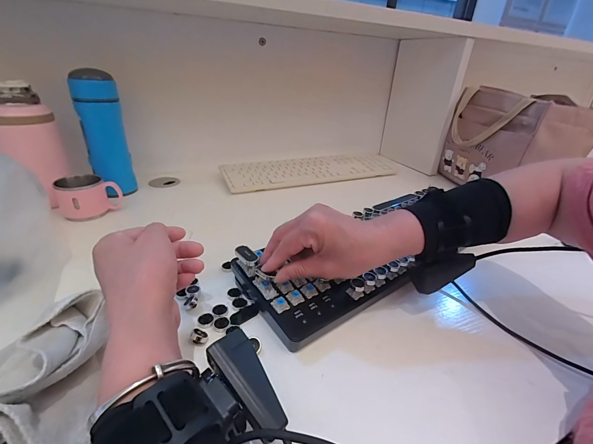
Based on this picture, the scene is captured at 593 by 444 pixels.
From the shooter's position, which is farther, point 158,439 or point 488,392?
point 488,392

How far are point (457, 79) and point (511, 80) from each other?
0.734 m

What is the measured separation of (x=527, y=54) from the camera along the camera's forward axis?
3.410 feet

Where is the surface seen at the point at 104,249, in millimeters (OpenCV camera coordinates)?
(-145, 21, 221)

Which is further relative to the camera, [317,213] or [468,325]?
[468,325]

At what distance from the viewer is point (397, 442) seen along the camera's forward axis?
0.213 m

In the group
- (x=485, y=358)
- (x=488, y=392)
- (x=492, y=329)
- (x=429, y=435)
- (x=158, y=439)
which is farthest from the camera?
(x=492, y=329)

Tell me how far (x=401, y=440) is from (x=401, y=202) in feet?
1.165

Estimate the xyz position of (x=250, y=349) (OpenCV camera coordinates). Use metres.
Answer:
(-0.033, 0.090, 0.206)

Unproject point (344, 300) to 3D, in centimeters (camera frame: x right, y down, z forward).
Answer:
(5.1, 8.4, 31.3)

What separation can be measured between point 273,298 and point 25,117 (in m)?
0.472

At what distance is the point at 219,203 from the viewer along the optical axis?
1.931 ft

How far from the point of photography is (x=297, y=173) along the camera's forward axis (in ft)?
2.193

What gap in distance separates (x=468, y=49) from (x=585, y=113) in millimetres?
259

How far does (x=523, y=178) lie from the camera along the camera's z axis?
0.293 meters

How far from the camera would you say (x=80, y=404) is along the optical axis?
0.203m

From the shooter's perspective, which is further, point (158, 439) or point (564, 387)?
point (564, 387)

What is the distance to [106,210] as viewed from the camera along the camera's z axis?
489 millimetres

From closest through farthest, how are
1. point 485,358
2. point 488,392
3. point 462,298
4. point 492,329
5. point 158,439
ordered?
point 158,439 < point 488,392 < point 485,358 < point 492,329 < point 462,298

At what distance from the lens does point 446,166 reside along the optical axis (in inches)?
29.17

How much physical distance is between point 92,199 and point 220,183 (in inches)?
9.17

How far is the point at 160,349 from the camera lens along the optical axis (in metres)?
0.171

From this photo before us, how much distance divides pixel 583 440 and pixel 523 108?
0.585 m
